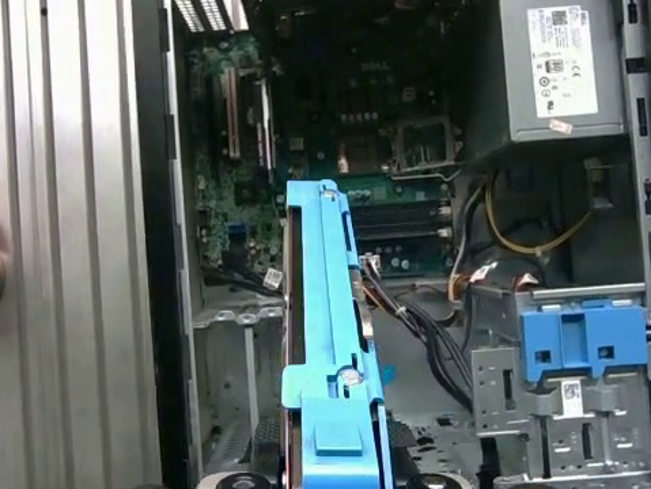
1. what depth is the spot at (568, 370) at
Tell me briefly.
About 375 millimetres from the camera.
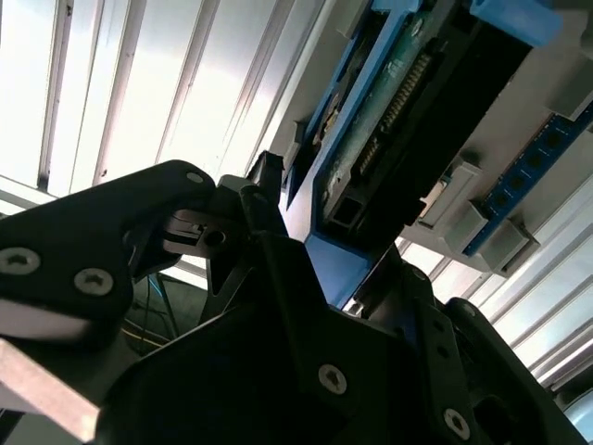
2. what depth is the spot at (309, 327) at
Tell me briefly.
About 72 millimetres from the camera.
